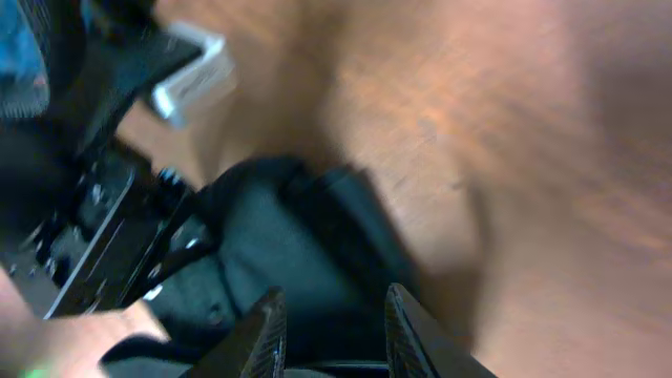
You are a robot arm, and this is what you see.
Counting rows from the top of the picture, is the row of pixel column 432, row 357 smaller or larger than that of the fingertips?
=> Larger
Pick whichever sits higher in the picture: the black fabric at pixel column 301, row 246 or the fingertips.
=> The black fabric at pixel column 301, row 246
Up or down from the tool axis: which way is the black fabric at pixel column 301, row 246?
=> Down
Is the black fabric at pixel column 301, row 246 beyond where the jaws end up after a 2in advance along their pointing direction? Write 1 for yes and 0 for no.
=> 1
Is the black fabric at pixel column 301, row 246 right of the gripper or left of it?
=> Left
